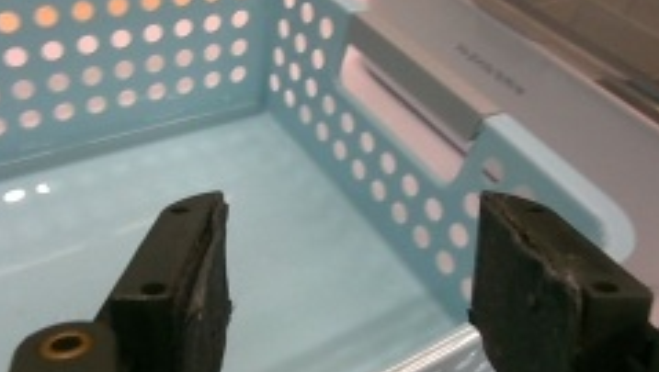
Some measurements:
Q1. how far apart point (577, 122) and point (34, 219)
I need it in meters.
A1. Approximately 0.231 meters.

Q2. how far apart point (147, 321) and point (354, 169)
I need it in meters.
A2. Approximately 0.205 meters.

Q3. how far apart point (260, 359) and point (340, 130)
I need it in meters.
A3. Approximately 0.110 meters.

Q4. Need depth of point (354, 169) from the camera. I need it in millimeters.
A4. Approximately 271 millimeters.

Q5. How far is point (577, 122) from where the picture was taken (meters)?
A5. Approximately 0.255 meters.

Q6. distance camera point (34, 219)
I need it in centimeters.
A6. Approximately 24.5 centimeters.

